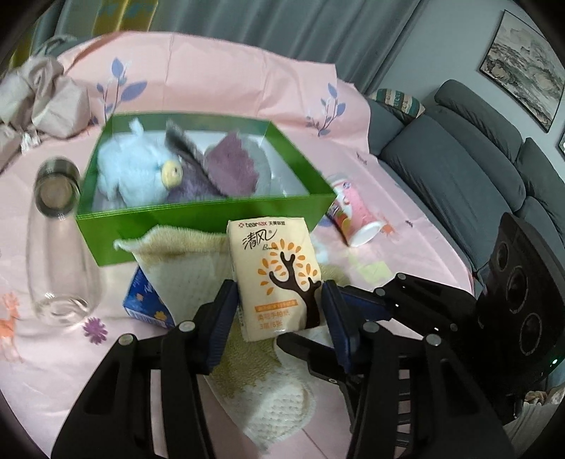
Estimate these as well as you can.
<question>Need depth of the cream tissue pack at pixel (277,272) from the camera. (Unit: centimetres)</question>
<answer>12.1 cm.</answer>
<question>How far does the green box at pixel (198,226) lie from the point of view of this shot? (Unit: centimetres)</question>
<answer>17.5 cm.</answer>
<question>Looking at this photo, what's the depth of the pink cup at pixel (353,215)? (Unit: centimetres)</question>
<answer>29.0 cm.</answer>
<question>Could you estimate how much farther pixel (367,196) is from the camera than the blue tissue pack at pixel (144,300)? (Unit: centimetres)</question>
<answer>31.5 cm.</answer>
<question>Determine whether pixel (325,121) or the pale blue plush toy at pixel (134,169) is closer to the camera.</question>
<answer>The pale blue plush toy at pixel (134,169).</answer>
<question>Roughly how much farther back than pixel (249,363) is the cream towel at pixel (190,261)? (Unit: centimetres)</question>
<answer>2.2 cm.</answer>
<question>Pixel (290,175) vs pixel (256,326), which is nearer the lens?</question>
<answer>Pixel (256,326).</answer>
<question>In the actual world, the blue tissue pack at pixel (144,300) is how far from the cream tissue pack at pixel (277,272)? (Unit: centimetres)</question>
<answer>10.5 cm.</answer>
